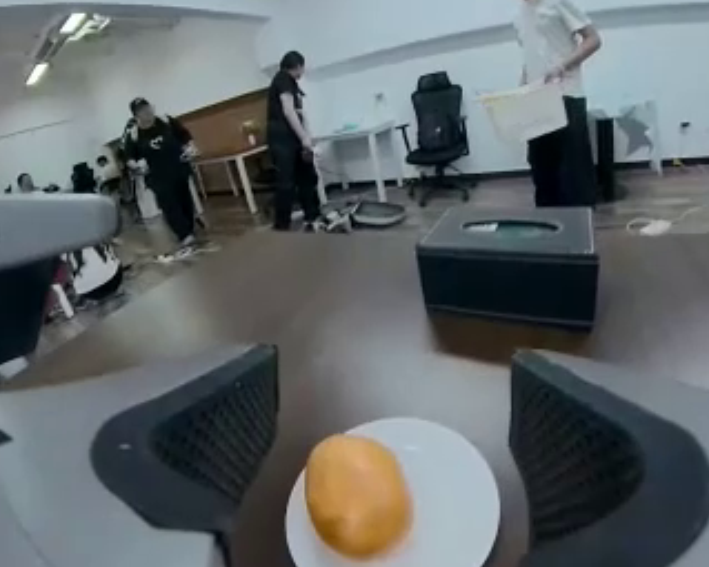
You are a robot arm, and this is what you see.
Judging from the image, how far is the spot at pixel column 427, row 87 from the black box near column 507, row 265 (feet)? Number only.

11.0

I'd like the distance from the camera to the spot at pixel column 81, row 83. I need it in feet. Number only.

19.3

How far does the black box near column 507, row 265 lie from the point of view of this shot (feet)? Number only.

1.2

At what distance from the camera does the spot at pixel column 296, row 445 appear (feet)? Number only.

1.1

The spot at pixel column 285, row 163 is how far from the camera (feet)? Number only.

9.2

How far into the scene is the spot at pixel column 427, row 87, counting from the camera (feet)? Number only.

9.9

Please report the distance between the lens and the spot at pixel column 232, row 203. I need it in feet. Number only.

16.5

